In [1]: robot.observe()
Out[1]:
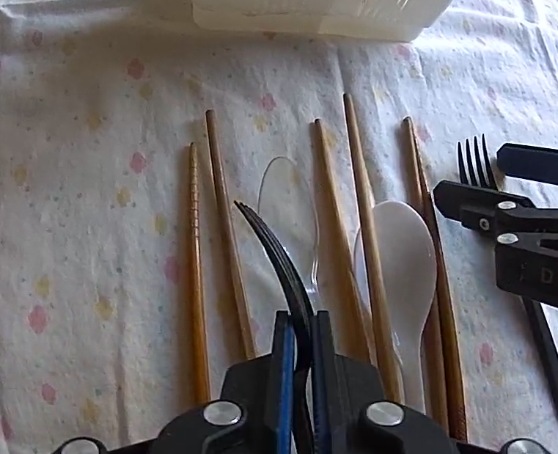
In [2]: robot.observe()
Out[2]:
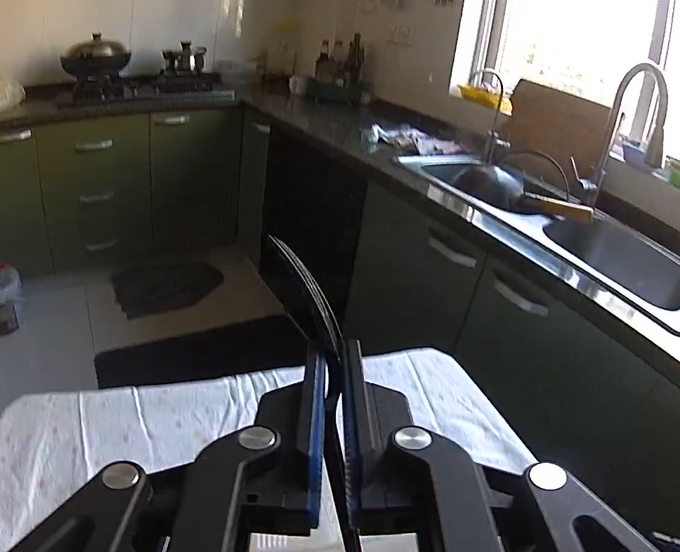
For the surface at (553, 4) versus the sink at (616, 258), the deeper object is the surface at (553, 4).
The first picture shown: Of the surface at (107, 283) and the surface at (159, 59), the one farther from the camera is the surface at (159, 59).
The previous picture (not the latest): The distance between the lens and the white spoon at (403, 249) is 188 mm.
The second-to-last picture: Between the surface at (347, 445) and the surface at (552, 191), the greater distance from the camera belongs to the surface at (552, 191).
